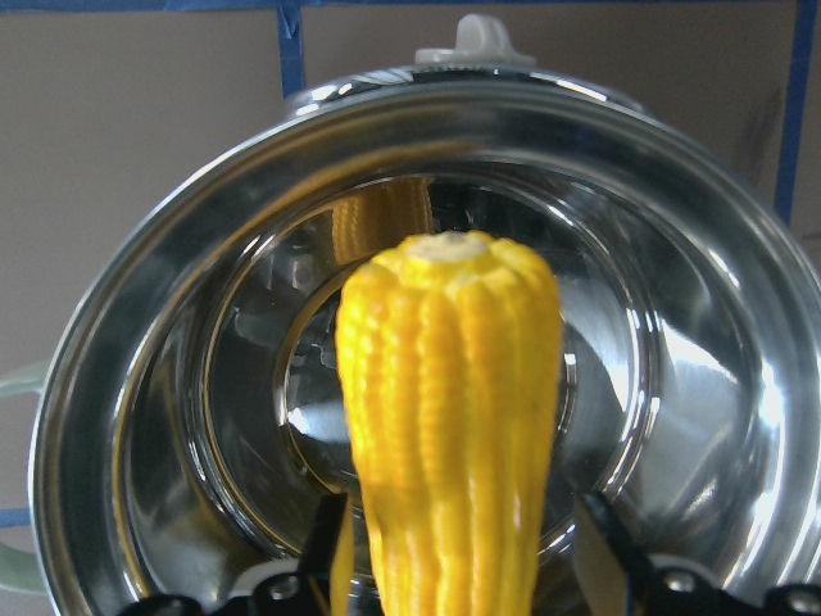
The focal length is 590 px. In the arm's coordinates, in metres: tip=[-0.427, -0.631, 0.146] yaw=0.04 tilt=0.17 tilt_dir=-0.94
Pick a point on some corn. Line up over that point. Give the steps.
Corn: at (449, 320)
Spot straight below the gripper: (459, 523)
Offset right in the picture ≈ -0.004 m
Offset up in the picture ≈ 0.058 m
Picture right, in the arm's axes = (cos(yaw), sin(yaw)) = (cos(0.04), sin(0.04)) = (0.999, 0.040)
Picture up, in the arm's axes = (-sin(yaw), cos(yaw)) = (-0.040, 0.999)
Move = offset right × picture right + offset up × picture up = -0.004 × (0.999, 0.040) + 0.058 × (-0.040, 0.999) = (-0.006, 0.058) m
Goal = tip + move = (-0.427, -0.631) + (-0.006, 0.058) = (-0.433, -0.573) m
Length of the move = √((-0.006)² + 0.058²) = 0.058 m
Lined up already (within 0.02 m)? 0.058 ≥ 0.02, so no
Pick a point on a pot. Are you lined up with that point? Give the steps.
Pot: at (189, 448)
Spot straight below the gripper: (459, 523)
Offset right in the picture ≈ -0.089 m
Offset up in the picture ≈ -0.008 m, after correcting for the viewing angle (in raw pixels, the point is above the landing spot)
Picture right, in the arm's axes = (cos(yaw), sin(yaw)) = (cos(0.04), sin(0.04)) = (0.999, 0.040)
Picture up, in the arm's axes = (-sin(yaw), cos(yaw)) = (-0.040, 0.999)
Move = offset right × picture right + offset up × picture up = -0.089 × (0.999, 0.040) + (-0.008) × (-0.040, 0.999) = (-0.089, -0.012) m
Goal = tip + move = (-0.427, -0.631) + (-0.089, -0.012) = (-0.516, -0.643) m
Length of the move = √((-0.089)² + (-0.012)²) = 0.090 m
Lined up (within 0.02 m)? 0.090 ≥ 0.02, so no
